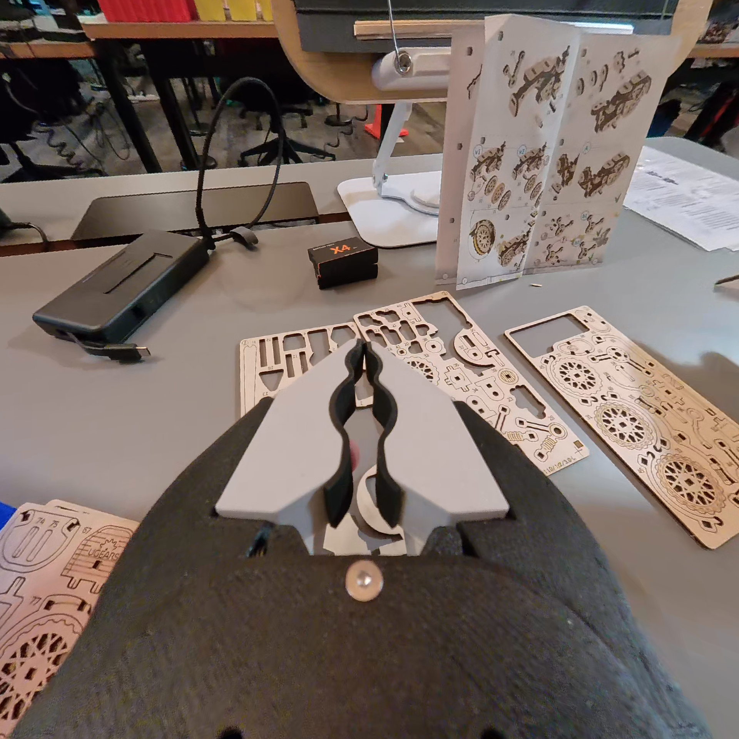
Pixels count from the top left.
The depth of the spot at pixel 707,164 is 483 millimeters.
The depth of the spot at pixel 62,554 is 145 millimeters.
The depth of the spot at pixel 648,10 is 229 millimeters.
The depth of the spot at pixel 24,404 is 200 millimeters.
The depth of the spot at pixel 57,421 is 193 millimeters.
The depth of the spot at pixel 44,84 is 1059 millimeters.
